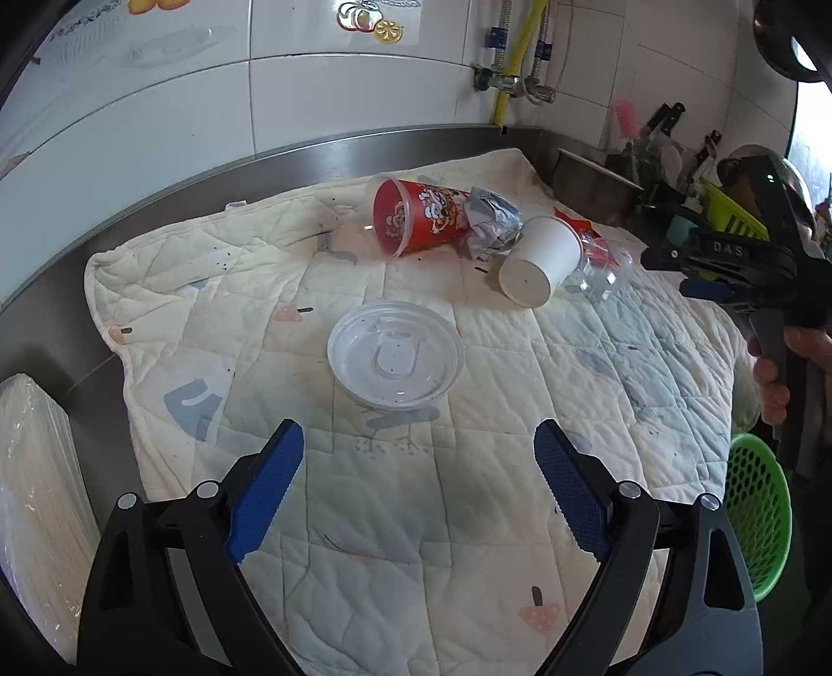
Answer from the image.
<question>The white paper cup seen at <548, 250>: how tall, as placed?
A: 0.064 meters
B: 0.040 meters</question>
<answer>A: 0.064 meters</answer>
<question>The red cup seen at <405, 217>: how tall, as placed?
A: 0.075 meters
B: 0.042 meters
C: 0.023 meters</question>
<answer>A: 0.075 meters</answer>
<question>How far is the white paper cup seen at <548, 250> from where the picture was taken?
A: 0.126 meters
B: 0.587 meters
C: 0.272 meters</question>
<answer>C: 0.272 meters</answer>
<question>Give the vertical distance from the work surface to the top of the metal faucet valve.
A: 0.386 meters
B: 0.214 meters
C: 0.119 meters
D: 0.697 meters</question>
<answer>B: 0.214 meters</answer>
